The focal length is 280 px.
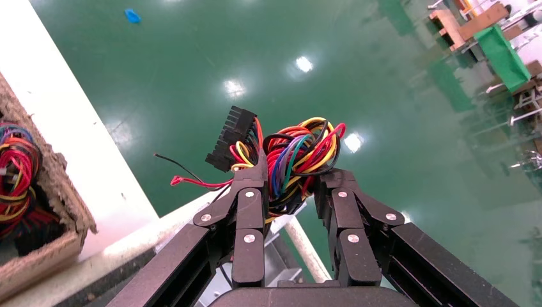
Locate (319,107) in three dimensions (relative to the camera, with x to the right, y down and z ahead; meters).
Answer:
(0.368, -0.392, 2.217)

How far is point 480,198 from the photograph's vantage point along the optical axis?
362.2 centimetres

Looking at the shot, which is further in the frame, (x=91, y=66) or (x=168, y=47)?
(x=168, y=47)

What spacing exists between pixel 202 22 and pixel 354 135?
145.3 centimetres

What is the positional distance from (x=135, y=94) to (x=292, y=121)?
1022 millimetres

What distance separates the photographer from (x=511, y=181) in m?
4.517

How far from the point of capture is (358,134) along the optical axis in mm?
2419

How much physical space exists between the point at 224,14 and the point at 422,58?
344.6 cm

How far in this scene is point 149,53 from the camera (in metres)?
1.479

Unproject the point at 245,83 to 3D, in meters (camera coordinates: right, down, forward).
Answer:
(-0.182, -0.477, 1.820)

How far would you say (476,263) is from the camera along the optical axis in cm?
293.1

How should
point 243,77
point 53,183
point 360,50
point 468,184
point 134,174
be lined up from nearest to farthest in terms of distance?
point 53,183
point 134,174
point 243,77
point 360,50
point 468,184

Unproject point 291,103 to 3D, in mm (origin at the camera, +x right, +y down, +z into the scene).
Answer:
(132, -381, 2025)

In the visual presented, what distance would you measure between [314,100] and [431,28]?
13.994ft

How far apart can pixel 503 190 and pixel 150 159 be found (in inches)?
197.51

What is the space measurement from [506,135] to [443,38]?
2.191 m

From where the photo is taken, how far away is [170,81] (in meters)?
1.496

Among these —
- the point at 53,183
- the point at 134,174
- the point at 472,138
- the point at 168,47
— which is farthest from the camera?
the point at 472,138

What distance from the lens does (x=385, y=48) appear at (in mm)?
3439

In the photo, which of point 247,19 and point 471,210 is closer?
point 247,19

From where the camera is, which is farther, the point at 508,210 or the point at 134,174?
the point at 508,210

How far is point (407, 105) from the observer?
10.668 feet

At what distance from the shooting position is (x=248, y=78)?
185.1cm
